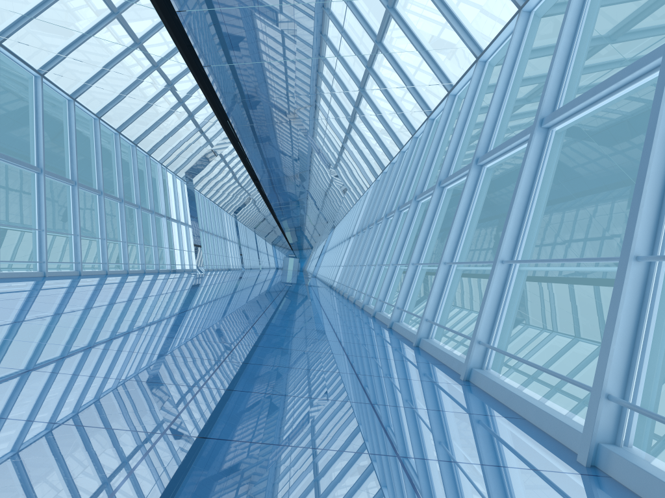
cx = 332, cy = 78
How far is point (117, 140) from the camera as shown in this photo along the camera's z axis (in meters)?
18.8

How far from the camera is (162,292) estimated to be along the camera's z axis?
1081cm

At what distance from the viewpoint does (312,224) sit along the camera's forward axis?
4426 cm

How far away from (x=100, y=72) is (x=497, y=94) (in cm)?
783

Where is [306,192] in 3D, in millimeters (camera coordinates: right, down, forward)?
(-1176, 5120, 24586)

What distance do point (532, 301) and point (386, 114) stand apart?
1869 centimetres

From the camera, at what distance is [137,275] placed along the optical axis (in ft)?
55.7

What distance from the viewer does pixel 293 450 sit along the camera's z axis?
229 cm

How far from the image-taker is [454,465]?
2313 mm

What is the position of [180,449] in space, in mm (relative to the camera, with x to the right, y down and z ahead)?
(-603, 1472, 2178)

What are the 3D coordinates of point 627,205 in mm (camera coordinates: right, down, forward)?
(19006, 8270, 35484)

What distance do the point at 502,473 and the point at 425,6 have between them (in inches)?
227

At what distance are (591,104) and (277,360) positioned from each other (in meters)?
3.24

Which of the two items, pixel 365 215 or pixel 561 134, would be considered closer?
pixel 365 215

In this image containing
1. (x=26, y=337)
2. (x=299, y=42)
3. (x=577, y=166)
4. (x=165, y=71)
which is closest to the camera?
(x=26, y=337)

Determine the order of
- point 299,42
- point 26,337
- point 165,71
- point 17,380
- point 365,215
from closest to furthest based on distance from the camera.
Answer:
point 17,380 < point 26,337 < point 299,42 < point 165,71 < point 365,215

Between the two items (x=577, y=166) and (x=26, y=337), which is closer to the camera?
(x=26, y=337)

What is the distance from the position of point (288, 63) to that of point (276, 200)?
60.7 feet

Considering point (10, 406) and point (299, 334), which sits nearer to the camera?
point (10, 406)

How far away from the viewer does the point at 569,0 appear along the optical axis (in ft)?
18.3

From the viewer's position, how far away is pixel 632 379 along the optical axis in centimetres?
260

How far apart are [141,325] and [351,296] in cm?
1051

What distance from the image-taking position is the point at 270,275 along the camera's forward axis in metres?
35.7
